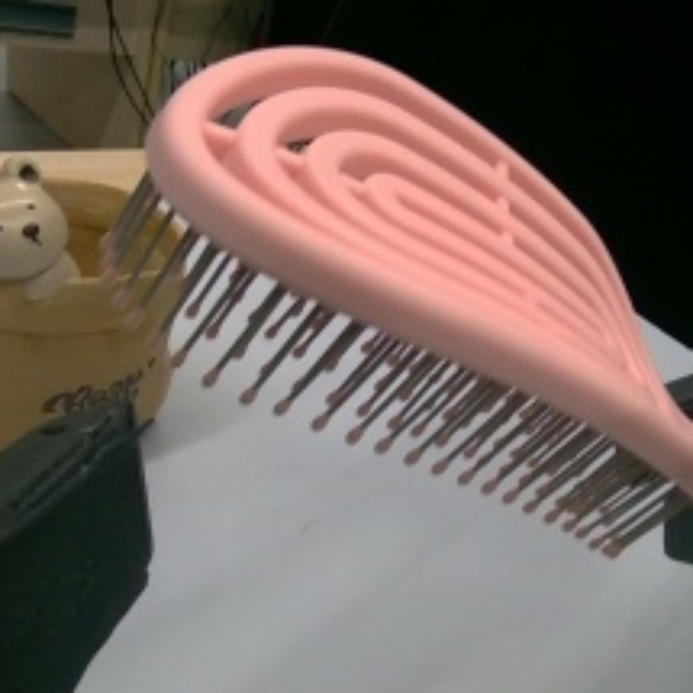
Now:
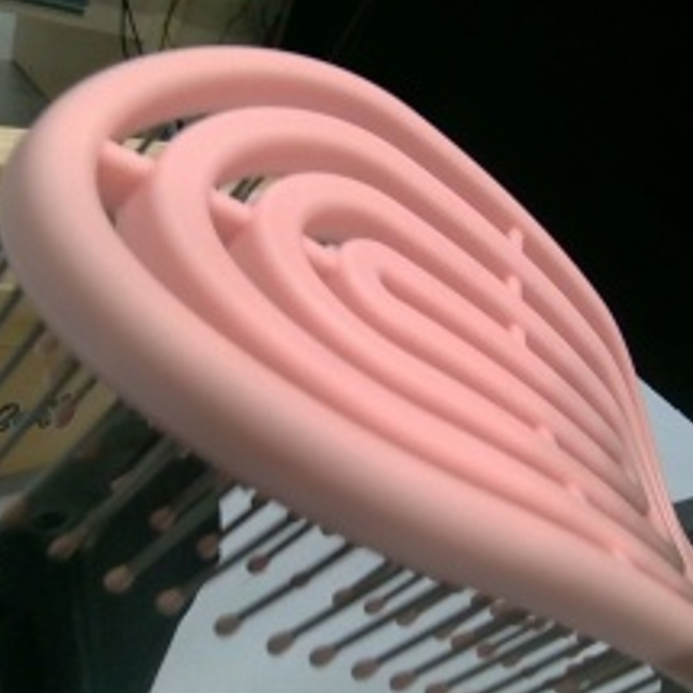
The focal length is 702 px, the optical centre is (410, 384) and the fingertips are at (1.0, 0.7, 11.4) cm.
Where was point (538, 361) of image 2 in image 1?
[524, 256]
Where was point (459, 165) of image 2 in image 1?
[452, 119]
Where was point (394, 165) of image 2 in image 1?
[401, 121]
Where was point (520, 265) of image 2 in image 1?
[506, 189]
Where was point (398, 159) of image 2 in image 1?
[403, 117]
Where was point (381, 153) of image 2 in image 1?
[390, 113]
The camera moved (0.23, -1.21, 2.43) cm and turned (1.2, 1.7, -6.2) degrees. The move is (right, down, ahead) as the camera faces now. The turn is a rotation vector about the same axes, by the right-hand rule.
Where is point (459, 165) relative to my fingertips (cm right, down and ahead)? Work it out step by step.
In image 1: (452, 119)
Lens distortion: small
Without the rotation = (452, 119) rotated by (-1.2, -1.7, 6.2) degrees = (458, 141)
Shift in y = 141 - 165 = -24 px
Pixels from centre = 141 - 384 = -243 px
Depth = (focal length * move down - pixels from centre * move ahead) / shift = (702 * (-1.21) - (-243) * 2.43) / (-24) = (-849.42 - (-590.49)) / (-24) = -258.93 / (-24) = 10.8 cm
Right of the camera = (x - centre x) * depth / focal length = (459 - 410) * 10.8 / 702 = 0.8 cm
Down from the camera = (y - centre y) * depth / focal length = (165 - 384) * 10.8 / 702 = -3.4 cm
From the fingertips = (right, down, depth) - fingertips = (0.8, -3.4, 10.8) - (1.0, 0.7, 11.4) = (-0.2, -4.1, -0.6) cm
Is that point where the fingertips would close? no
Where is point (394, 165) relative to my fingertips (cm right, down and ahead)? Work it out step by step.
In image 1: (401, 121)
Lens distortion: small
Without the rotation = (401, 121) rotated by (-1.2, -1.7, 6.2) degrees = (408, 137)
Shift in y = 137 - 165 = -28 px
Pixels from centre = 137 - 384 = -247 px
Depth = (focal length * move down - pixels from centre * move ahead) / shift = (702 * (-1.21) - (-247) * 2.43) / (-28) = (-849.42 - (-600.21)) / (-28) = -249.21 / (-28) = 8.9 cm
Right of the camera = (x - centre x) * depth / focal length = (394 - 410) * 8.9 / 702 = -0.2 cm
Down from the camera = (y - centre y) * depth / focal length = (165 - 384) * 8.9 / 702 = -2.8 cm
From the fingertips = (right, down, depth) - fingertips = (-0.2, -2.8, 8.9) - (1.0, 0.7, 11.4) = (-1.2, -3.5, -2.5) cm
Is that point where the fingertips would close? no
